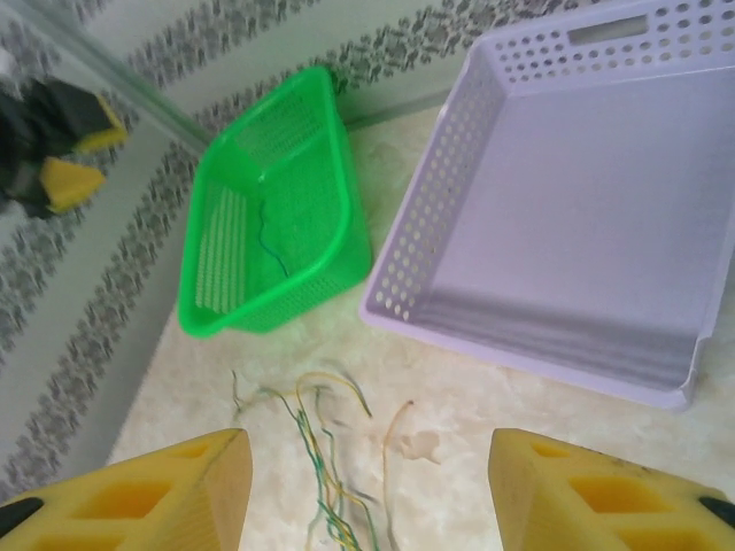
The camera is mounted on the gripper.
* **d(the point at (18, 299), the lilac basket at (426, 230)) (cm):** 59.7
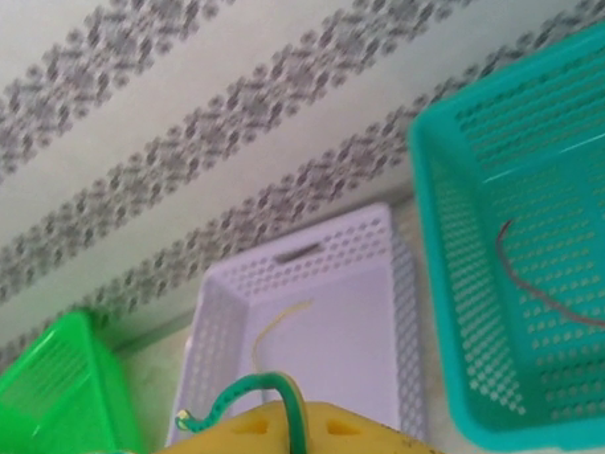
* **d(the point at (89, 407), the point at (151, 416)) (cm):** 14.3
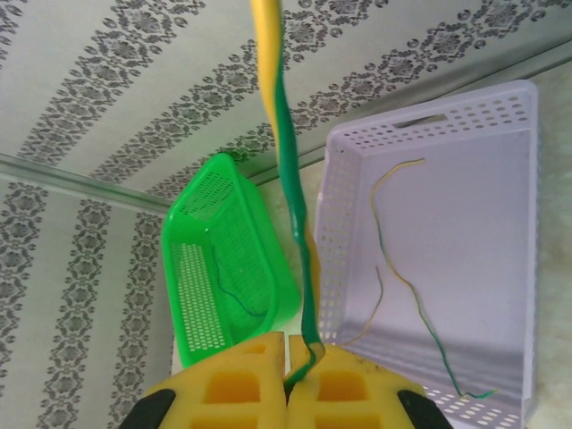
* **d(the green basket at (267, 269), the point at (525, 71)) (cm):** 42.1
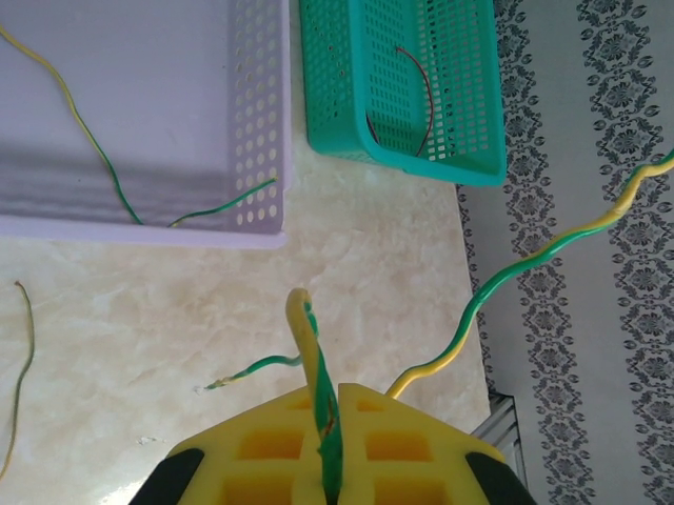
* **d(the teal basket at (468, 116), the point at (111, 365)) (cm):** 47.5
